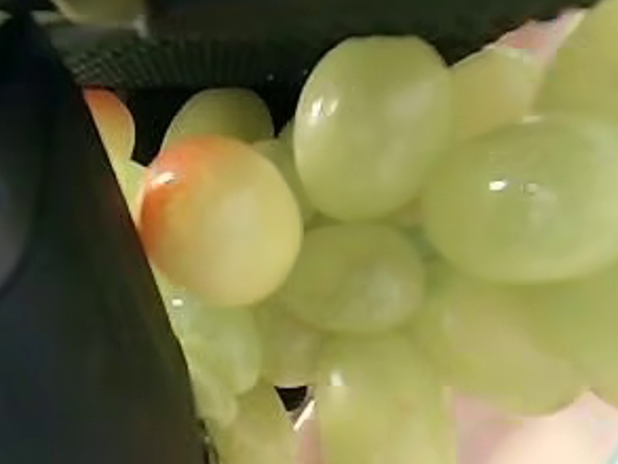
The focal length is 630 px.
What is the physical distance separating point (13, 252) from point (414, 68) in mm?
53

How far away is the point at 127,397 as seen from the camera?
0.215 feet

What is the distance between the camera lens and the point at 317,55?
0.295 feet

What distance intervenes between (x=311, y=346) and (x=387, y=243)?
24 mm

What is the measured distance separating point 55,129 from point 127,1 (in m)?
0.013

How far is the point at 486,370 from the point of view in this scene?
4.05 inches

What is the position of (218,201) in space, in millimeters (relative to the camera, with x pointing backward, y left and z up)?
(-83, 12, 4)

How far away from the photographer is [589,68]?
0.323 feet

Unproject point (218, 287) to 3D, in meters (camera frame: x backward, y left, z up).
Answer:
(-0.088, 0.013, -0.008)

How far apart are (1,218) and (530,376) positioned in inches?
3.18

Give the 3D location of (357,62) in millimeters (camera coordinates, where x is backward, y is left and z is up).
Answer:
(-83, -5, 21)

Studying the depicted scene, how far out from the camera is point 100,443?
6.5cm

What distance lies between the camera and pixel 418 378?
0.342 ft

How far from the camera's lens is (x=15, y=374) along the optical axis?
55mm

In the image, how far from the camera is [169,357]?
7.4cm

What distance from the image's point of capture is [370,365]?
0.104 meters
